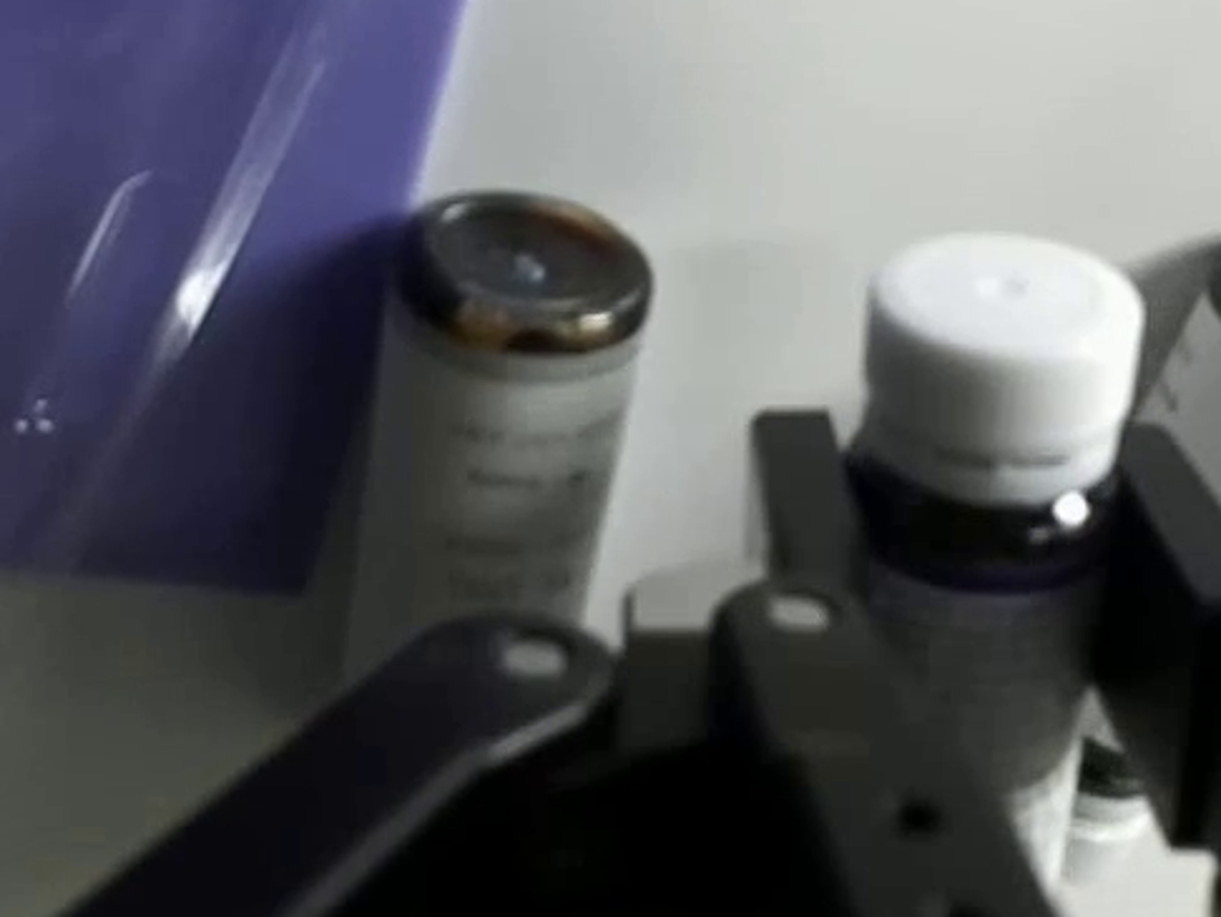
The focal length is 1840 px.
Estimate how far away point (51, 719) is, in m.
0.203
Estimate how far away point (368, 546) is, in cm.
18.3
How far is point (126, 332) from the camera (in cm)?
17.7
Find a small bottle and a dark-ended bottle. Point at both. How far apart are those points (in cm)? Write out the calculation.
Small bottle: pixel (1003, 360), depth: about 14.8 cm
Dark-ended bottle: pixel (508, 428), depth: about 16.7 cm
Gap in the image plane: about 4.2 cm
Depth gap = 16.7 - 14.8 = 1.9 cm
Distance = sqrt(gap in the image plane^2 + depth gap^2) = sqrt(4.2^2 + 1.9^2) = 4.6 cm
